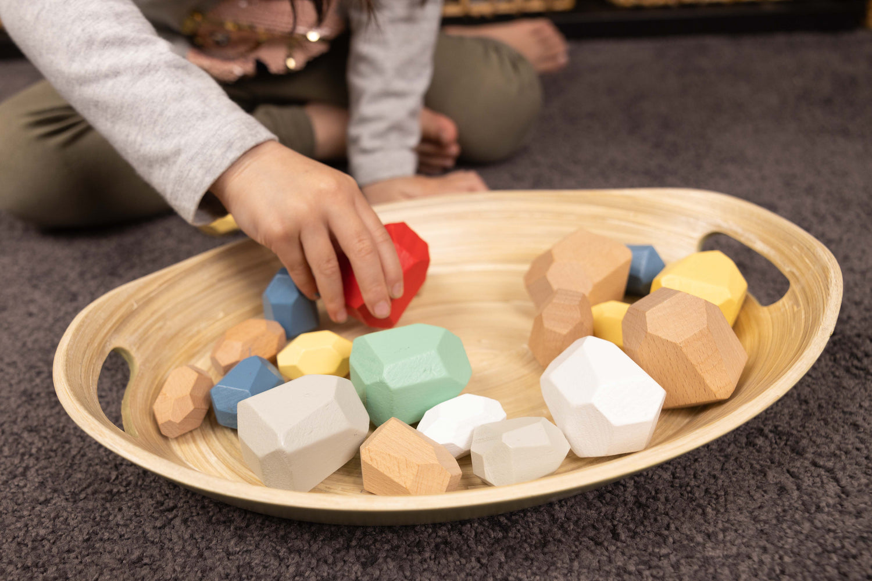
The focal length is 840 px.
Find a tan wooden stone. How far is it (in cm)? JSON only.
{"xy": [683, 347], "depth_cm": 43.1}
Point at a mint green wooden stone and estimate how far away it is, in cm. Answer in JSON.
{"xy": [408, 370], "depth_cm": 44.5}
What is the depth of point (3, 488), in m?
0.471
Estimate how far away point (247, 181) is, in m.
0.496
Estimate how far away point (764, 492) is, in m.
0.439
